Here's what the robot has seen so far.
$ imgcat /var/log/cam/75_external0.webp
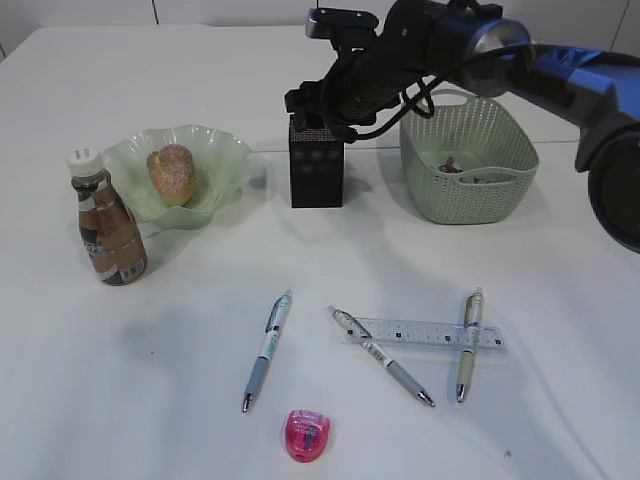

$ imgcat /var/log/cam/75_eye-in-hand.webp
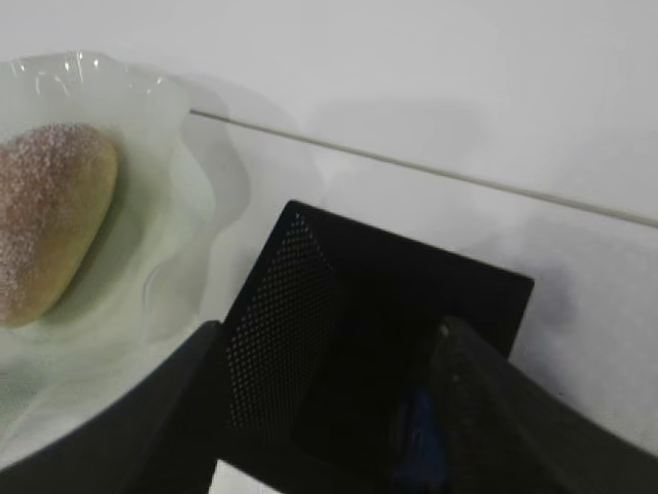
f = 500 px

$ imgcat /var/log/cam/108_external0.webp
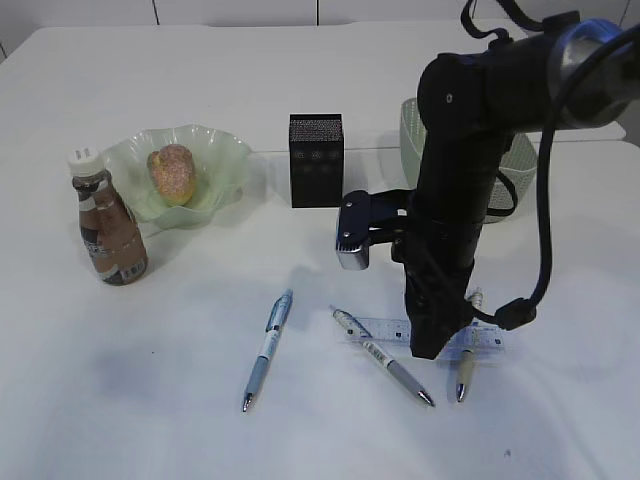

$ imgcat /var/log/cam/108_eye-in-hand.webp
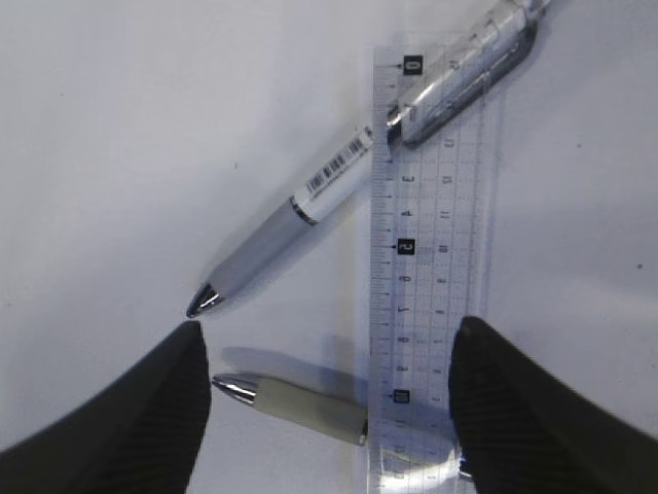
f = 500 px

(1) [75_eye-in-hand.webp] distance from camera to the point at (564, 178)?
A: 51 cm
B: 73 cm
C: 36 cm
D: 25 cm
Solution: D
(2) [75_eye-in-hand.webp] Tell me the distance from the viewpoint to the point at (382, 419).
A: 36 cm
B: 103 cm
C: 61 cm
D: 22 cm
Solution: D
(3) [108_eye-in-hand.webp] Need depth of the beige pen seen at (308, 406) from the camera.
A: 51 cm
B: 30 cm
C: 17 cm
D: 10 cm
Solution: C
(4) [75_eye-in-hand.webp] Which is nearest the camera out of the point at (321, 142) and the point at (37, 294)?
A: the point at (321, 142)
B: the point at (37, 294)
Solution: B
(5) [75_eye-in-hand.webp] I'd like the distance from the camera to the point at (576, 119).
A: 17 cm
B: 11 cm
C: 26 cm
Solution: C
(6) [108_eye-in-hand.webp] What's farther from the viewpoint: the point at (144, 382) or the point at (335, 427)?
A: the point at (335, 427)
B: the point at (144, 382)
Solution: A
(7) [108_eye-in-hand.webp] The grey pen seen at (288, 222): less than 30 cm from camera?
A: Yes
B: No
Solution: A
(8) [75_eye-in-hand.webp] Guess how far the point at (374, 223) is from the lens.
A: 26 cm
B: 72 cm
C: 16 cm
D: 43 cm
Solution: A
